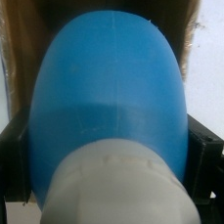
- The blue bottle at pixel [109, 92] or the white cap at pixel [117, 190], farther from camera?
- The blue bottle
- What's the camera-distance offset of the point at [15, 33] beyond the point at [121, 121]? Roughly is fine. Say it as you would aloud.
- Forty-five millimetres
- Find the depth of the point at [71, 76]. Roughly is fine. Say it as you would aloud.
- Seventy-three millimetres
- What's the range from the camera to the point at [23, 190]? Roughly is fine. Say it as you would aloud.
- Seventy-five millimetres
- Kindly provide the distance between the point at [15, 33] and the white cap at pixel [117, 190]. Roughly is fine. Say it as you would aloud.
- One hundred seven millimetres
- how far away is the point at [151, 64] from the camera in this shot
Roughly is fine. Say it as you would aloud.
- Seventy-nine millimetres
